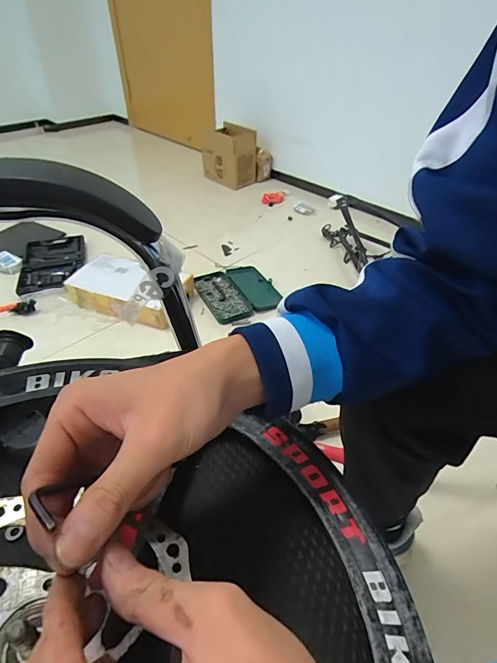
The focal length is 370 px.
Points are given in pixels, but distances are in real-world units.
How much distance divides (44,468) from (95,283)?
1.076 meters

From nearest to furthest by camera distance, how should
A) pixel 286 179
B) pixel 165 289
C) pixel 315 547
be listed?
pixel 315 547 → pixel 165 289 → pixel 286 179

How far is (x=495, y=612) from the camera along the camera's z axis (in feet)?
2.107

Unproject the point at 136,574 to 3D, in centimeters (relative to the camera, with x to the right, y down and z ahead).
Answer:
(-4.7, 10.2, 15.7)

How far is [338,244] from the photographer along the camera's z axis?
59.31 inches

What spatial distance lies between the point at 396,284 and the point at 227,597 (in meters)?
0.220

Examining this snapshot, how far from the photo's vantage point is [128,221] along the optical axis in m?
0.306

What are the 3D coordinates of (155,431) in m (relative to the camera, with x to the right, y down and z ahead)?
(-0.044, 0.047, 0.177)

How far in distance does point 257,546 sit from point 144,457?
5.72 inches

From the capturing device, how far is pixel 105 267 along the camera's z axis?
1.212 meters

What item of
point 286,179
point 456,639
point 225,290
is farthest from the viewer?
point 286,179

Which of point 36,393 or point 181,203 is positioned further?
point 181,203

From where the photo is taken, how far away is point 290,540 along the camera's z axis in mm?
273

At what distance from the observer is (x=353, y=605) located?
248 millimetres

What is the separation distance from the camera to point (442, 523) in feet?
2.496

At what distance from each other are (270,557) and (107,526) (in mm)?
147

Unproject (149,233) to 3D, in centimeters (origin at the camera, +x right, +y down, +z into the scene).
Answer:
(-8.4, -8.4, 32.0)

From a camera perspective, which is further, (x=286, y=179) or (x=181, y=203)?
(x=286, y=179)

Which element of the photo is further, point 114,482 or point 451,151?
point 451,151

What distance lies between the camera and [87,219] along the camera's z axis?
307mm

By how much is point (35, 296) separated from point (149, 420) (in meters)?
1.164

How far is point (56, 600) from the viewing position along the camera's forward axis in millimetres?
145

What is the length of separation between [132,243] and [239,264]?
3.610ft
